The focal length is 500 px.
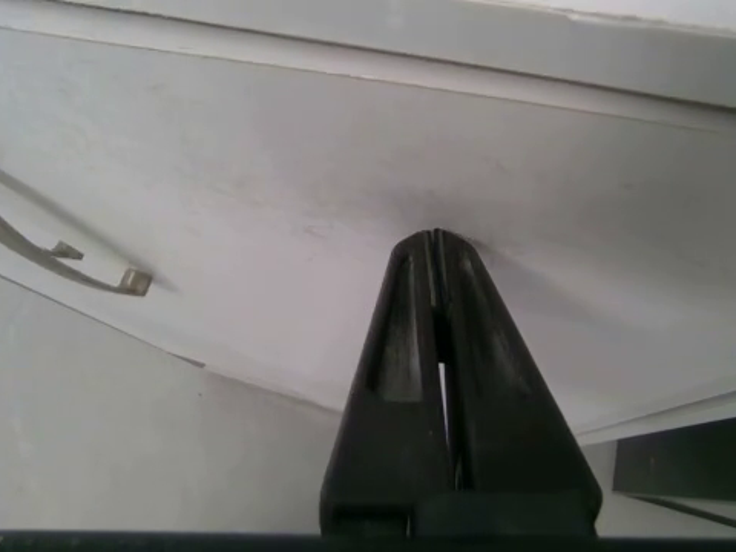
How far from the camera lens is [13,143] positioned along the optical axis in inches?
6.95

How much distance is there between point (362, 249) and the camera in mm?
164

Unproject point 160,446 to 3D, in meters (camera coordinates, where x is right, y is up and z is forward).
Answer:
(-0.384, -0.317, 0.958)

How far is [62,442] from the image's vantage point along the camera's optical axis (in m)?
0.986

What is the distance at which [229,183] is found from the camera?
153mm

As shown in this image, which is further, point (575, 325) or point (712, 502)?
point (712, 502)

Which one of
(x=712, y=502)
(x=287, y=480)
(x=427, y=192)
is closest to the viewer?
(x=427, y=192)

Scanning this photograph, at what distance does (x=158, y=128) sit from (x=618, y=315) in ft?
0.469

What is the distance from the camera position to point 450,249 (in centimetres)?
12.4

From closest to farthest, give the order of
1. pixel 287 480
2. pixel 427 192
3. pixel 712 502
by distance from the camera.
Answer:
pixel 427 192 → pixel 712 502 → pixel 287 480

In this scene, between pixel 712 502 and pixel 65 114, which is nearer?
pixel 65 114

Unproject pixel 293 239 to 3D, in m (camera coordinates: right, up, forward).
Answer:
(-0.026, 0.013, 0.177)

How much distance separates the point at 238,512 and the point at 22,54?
0.919 meters

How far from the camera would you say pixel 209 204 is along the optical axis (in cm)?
17.2

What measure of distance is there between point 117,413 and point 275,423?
0.310 meters

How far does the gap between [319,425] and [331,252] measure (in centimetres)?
81.0

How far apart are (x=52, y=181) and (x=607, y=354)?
218mm

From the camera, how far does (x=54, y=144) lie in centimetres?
16.8

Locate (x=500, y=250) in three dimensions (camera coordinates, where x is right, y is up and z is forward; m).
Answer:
(0.036, 0.007, 0.136)

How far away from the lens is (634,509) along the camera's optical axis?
31.75 inches

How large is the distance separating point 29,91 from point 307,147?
81 mm

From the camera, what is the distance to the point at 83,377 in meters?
1.021
